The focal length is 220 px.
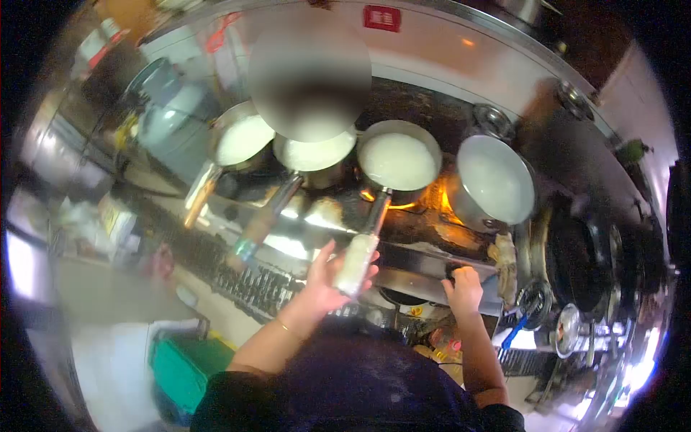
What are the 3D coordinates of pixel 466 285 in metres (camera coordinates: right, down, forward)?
(0.274, 0.156, 0.436)

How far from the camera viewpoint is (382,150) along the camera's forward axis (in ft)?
1.625

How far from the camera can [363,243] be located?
387 mm

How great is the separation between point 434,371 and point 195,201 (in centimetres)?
59.1

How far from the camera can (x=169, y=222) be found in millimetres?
1464

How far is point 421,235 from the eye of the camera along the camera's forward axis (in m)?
0.517

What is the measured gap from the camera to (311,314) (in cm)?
36.4

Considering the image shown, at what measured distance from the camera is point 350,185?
0.544 m

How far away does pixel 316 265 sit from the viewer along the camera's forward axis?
0.378 metres

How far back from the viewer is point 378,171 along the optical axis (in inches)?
19.72

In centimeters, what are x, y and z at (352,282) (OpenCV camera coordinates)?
(1.1, 10.7, 35.2)

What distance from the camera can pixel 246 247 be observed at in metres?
0.371

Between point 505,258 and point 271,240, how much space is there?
68.0cm

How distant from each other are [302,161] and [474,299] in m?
0.502

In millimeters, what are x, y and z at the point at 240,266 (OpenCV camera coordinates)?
(-188, 87, 359)
